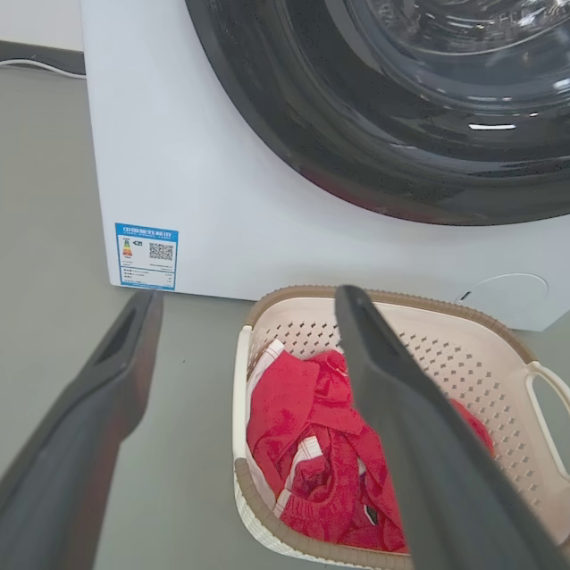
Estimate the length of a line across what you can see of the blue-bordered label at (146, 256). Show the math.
True size ≈ 6.4 cm
Endpoints: (117, 255), (176, 259)
Size in the image = √((176 - 117)² + (259 - 255)²) = 59 px
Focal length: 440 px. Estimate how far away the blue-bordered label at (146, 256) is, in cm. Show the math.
Depth = focal length × true size / size in the image = 440 × 6.4 / 59 = 47.7 cm
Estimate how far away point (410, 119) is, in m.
0.346
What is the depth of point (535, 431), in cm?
40.1
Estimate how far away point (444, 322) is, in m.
0.457
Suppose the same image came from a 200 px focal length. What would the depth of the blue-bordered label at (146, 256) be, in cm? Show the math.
Depth = focal length × true size / size in the image = 200 × 6.4 / 59 = 21.7 cm
